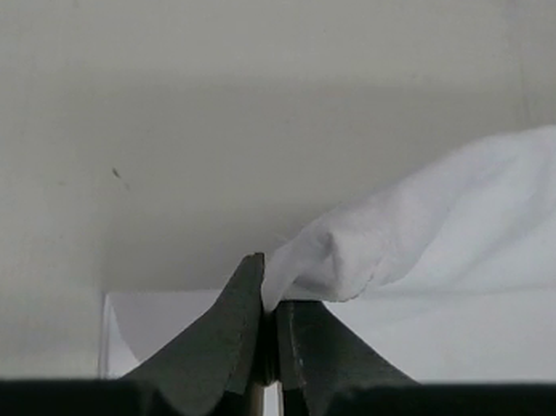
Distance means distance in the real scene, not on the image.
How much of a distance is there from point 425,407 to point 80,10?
0.420 m

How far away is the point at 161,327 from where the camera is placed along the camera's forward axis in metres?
0.373

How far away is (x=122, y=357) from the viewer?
0.364 meters

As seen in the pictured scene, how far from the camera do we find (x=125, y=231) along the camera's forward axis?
380mm

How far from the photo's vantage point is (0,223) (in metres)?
0.364

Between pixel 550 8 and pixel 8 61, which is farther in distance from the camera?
pixel 550 8

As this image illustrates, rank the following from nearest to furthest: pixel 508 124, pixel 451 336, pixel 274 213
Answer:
pixel 451 336 → pixel 274 213 → pixel 508 124

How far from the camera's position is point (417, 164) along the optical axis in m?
0.441

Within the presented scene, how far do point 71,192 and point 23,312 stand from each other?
75 millimetres

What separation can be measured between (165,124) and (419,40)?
0.199m

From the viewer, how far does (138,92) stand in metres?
0.402

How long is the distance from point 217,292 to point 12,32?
0.207 metres

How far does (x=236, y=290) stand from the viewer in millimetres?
118

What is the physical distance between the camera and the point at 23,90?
38.4cm

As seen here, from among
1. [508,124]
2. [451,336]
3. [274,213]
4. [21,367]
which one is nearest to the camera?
[451,336]

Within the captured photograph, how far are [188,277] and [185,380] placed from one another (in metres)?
0.310

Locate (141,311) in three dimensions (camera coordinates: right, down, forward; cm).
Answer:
(-8.0, 6.1, 37.3)

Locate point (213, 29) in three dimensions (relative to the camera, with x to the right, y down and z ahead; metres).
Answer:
(-0.044, -0.121, 0.424)

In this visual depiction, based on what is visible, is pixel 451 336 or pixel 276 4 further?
pixel 276 4

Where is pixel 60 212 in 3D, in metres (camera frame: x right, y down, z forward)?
(-0.130, 0.002, 0.374)

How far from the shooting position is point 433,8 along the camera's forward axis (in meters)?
0.473
